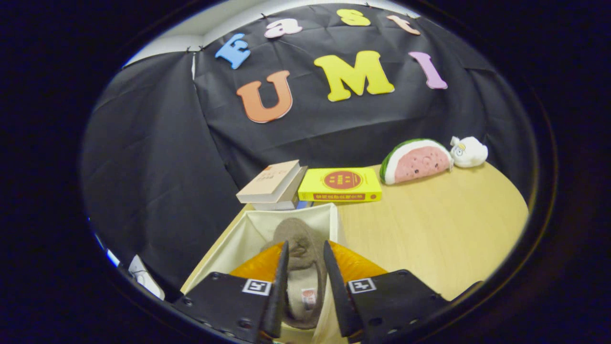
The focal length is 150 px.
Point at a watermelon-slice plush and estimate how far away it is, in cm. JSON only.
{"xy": [418, 159], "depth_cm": 44.7}
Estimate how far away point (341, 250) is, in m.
0.118
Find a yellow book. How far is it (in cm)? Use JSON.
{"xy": [346, 184], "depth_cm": 51.3}
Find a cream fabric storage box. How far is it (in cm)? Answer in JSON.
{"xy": [251, 233], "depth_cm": 31.0}
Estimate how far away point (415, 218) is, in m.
0.333
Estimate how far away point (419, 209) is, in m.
0.352
